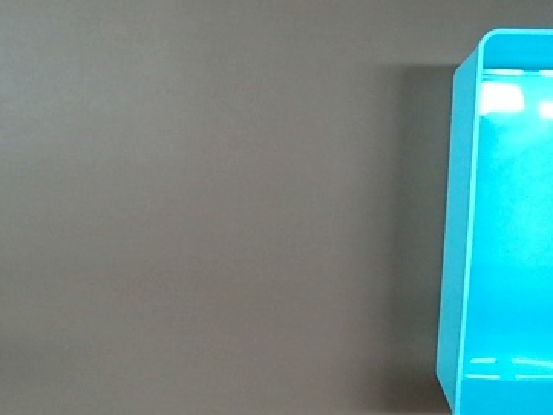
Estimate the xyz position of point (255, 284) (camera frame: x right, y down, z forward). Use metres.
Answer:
(-0.021, 0.074, 0.563)

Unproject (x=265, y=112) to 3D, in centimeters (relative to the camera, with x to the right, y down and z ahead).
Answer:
(-1.0, -8.6, 55.2)

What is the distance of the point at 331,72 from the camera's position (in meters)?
0.549

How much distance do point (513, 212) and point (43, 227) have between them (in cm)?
44.3

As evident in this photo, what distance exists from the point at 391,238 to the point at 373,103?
126mm

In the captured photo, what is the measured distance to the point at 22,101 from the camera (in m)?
0.554

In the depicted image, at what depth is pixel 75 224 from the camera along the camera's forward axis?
1.842 ft

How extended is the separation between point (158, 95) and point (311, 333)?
0.870 ft

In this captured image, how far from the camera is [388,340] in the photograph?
0.565m

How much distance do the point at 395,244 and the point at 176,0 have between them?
0.299 meters

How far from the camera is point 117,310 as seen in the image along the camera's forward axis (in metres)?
0.566

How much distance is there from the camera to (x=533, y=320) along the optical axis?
561 mm

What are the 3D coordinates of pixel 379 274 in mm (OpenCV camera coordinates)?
(97, 65, 561)

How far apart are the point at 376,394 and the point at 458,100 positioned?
285mm

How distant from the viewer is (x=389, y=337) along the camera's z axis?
22.24 inches

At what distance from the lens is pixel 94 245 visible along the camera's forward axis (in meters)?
0.562

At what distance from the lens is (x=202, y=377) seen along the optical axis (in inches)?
22.43

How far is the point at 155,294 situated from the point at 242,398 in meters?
0.133
